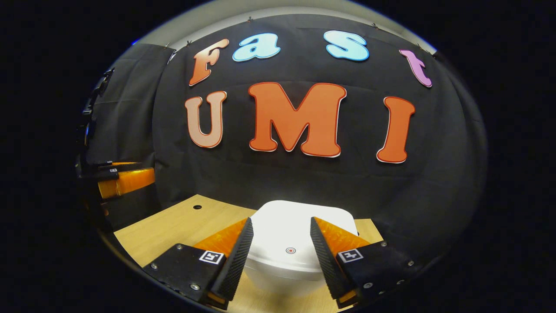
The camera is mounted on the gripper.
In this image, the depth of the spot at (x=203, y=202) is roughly 70.2 cm.
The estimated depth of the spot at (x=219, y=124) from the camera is 54.9 cm.
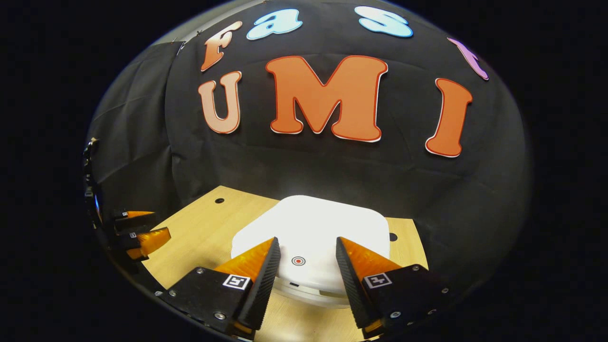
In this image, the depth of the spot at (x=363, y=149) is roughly 42.8 cm.
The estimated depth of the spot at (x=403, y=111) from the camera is 31.6 cm.
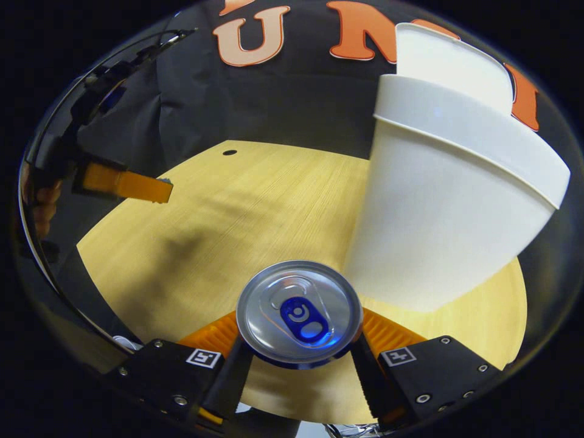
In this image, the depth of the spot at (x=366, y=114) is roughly 45.5 cm.
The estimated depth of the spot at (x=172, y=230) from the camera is 33.5 cm.
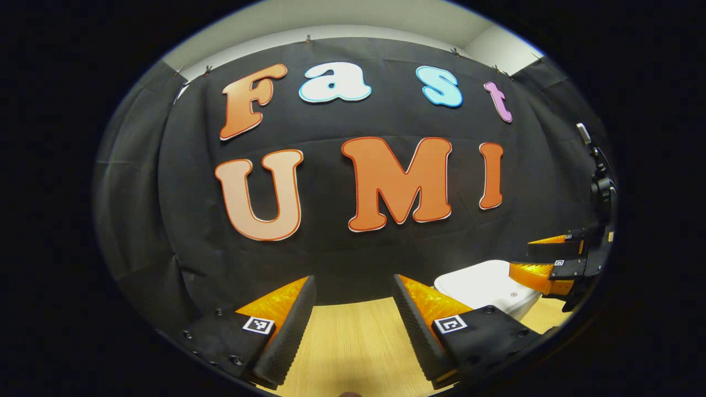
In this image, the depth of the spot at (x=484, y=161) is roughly 52.3 cm.
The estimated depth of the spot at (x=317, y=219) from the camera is 49.9 cm.
